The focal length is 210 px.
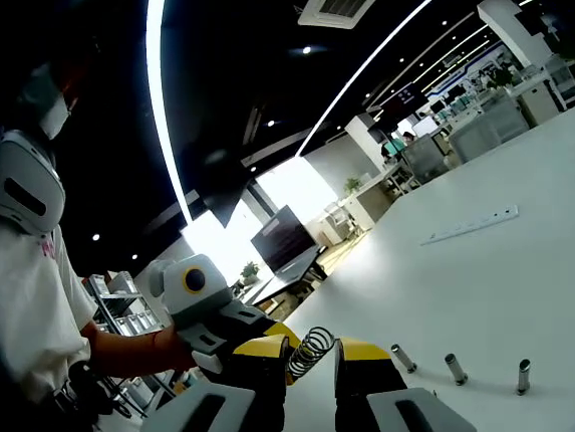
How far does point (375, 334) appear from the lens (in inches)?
12.94

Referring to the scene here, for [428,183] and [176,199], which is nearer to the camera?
[428,183]

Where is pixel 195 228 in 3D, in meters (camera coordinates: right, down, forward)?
(-1.979, 0.233, 4.244)

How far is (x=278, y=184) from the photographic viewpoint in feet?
16.875

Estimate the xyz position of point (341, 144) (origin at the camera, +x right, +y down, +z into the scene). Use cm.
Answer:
(155.7, -214.9, 589.8)

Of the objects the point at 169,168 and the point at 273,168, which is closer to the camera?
the point at 169,168

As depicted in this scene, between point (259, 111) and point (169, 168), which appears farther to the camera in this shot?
point (259, 111)

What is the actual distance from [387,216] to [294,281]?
578 mm

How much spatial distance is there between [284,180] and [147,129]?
11.881 ft

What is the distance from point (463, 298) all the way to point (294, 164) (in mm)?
5413

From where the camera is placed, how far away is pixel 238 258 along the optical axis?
4279 mm

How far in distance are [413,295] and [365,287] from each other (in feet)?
0.643

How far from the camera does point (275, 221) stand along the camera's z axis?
1.020m

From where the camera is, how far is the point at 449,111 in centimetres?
337.1

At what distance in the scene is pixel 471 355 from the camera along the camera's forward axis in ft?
0.454

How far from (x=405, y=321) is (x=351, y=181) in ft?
14.676

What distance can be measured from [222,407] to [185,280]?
156mm

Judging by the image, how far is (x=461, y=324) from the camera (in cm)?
19.4

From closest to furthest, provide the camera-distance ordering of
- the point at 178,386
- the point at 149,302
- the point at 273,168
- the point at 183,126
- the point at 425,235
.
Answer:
the point at 425,235, the point at 178,386, the point at 183,126, the point at 149,302, the point at 273,168

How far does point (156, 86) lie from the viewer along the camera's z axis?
1.071m

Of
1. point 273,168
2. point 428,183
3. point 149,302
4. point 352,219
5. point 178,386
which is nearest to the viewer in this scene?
point 428,183

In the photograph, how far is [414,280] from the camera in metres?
0.381

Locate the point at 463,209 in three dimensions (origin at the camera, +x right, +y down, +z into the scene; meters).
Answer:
(0.485, -0.032, 0.444)
